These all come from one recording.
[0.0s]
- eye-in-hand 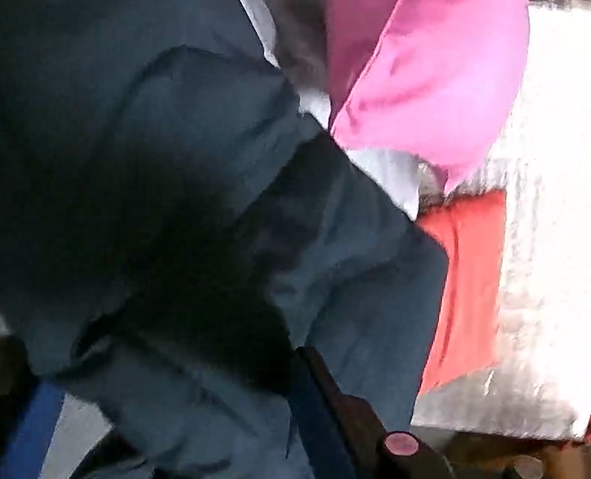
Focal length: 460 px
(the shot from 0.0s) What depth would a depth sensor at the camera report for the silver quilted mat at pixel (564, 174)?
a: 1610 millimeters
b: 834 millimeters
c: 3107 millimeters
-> b
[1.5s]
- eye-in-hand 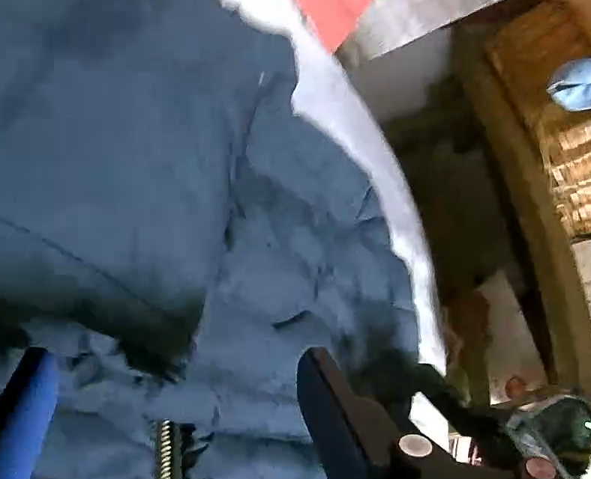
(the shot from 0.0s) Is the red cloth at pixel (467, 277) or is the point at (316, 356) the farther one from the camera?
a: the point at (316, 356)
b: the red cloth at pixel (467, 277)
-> b
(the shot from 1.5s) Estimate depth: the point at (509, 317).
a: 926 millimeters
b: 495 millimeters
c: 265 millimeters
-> a
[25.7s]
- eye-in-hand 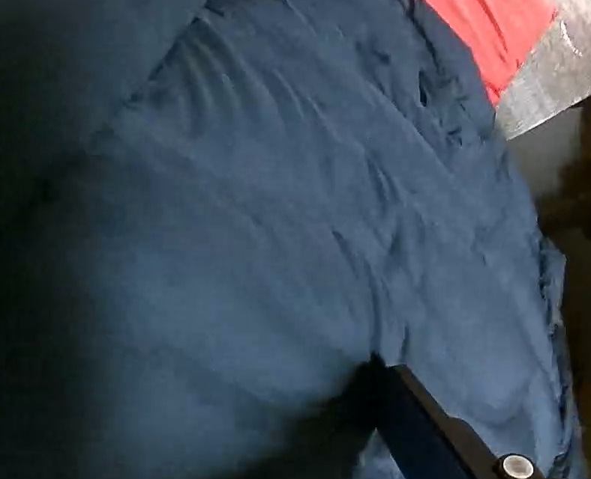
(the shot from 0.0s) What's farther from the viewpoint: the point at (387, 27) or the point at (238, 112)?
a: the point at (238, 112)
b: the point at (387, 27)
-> b
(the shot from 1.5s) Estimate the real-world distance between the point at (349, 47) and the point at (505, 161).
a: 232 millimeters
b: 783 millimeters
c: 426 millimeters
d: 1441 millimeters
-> c
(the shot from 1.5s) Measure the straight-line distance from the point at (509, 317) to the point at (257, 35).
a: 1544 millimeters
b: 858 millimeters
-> b
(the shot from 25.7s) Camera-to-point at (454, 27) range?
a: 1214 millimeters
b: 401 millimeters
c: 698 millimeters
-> c
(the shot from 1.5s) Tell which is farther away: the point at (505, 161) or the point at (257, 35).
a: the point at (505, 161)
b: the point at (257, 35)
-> a
